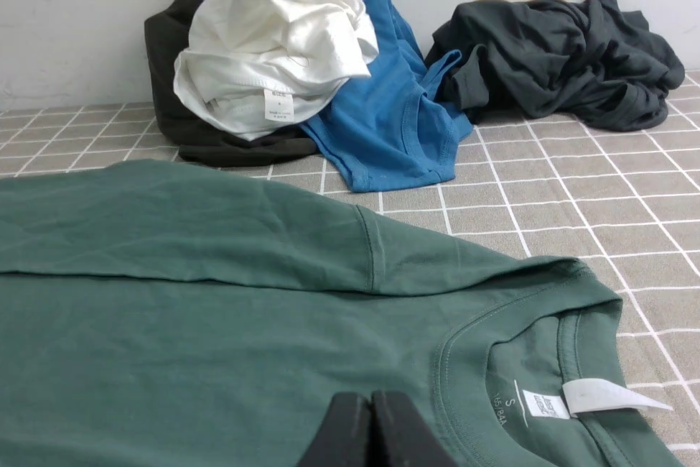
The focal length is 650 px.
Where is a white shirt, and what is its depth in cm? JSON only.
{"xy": [280, 45], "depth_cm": 58.5}
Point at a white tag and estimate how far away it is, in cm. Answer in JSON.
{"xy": [592, 394], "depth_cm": 31.1}
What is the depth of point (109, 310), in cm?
41.1
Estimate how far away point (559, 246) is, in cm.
44.2
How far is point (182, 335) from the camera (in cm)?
38.5
